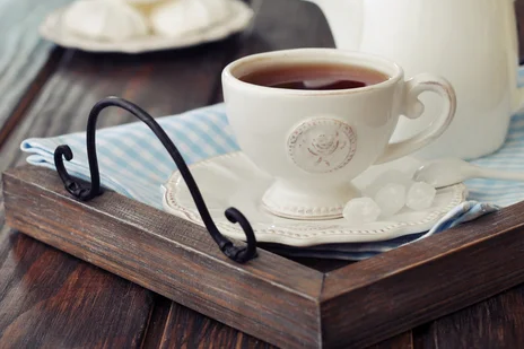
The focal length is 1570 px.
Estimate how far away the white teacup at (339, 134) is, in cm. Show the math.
Edges: (225, 109), (455, 109)
True size ~ 11.9 cm
Size in pixels = 455 - 225 = 230 px
Distance = focal length * true size / size in pixels = 1570 * 11.9 / 230 = 81.2 cm
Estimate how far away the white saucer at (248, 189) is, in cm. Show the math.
Edges: (164, 191), (465, 200)
True size ~ 15.7 cm
Size in pixels = sqrt((465 - 164)**2 + (200 - 191)**2) = 301 px
Distance = focal length * true size / size in pixels = 1570 * 15.7 / 301 = 81.9 cm
